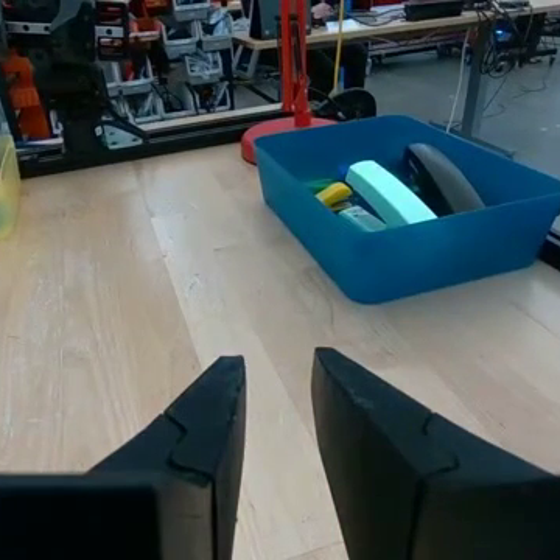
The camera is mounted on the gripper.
Question: What's the sideways correction so the jaws line up with the blue bin @ [386, 265]?
A: left by 4.1 inches B: right by 4.1 inches
Answer: B

Question: How far in front of the tool tip does the blue bin @ [386, 265] sit along the gripper's pointing direction, ignoring sideways offset?
A: 4.6 inches B: 9.9 inches
Answer: B

